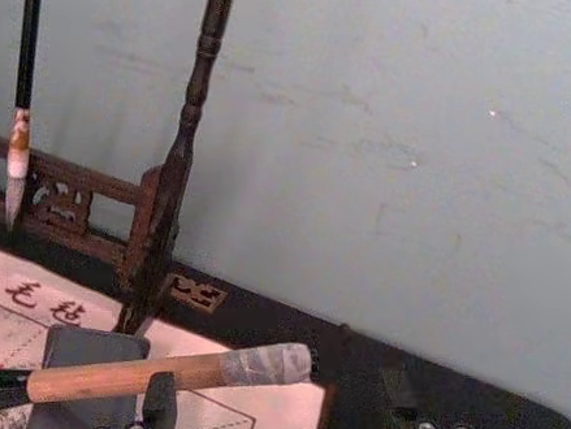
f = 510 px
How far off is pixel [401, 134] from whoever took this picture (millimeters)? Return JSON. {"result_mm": 386}
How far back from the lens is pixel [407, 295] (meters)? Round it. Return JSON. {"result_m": 0.43}
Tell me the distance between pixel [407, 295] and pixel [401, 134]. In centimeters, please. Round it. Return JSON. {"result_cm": 13}
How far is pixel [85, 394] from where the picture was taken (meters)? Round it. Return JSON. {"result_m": 0.19}
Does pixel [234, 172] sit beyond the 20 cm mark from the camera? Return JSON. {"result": true}
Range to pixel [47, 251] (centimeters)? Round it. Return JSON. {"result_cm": 40}
